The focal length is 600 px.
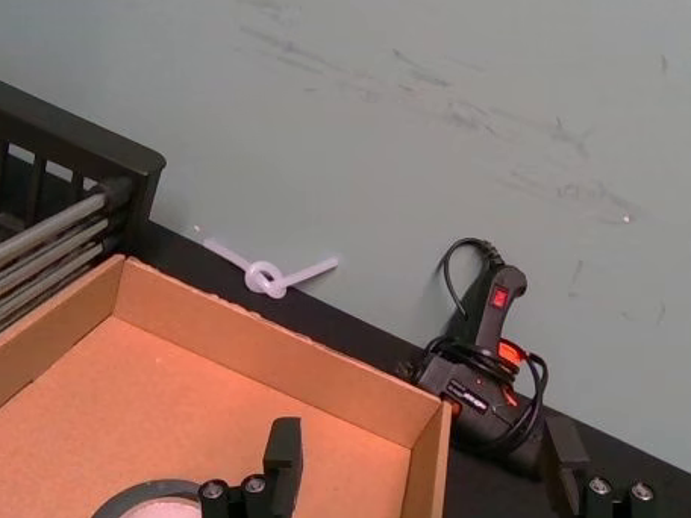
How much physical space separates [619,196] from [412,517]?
8.83 inches

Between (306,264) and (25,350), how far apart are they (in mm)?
199

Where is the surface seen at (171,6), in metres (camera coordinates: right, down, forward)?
(-0.110, -0.161, 0.390)

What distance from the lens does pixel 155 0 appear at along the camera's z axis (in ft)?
1.284

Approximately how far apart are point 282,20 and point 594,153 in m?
0.209

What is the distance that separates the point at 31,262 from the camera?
0.884 ft

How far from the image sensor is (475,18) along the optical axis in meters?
0.340

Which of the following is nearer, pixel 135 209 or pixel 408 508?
pixel 408 508

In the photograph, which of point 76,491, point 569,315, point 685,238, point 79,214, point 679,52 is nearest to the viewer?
point 76,491

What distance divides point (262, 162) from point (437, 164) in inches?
4.71

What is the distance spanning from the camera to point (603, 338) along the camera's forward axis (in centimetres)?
39.2

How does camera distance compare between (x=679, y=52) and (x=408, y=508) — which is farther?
(x=679, y=52)

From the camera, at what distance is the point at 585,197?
36.0cm

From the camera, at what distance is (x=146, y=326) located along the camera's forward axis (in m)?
0.348

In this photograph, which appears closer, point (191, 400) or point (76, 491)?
point (76, 491)

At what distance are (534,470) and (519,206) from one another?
162 mm

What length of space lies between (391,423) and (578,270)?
15.8cm

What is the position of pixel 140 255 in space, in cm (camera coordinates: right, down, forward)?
(-13.7, -0.3, 41.6)

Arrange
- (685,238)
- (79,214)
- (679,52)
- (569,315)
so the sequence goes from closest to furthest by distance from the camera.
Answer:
(79,214)
(679,52)
(685,238)
(569,315)

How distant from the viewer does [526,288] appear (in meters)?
0.394

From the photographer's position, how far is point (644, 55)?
32.1 cm

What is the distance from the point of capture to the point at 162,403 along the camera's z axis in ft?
1.011

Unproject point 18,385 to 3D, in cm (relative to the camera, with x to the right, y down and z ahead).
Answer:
(-14.7, 5.7, 28.2)
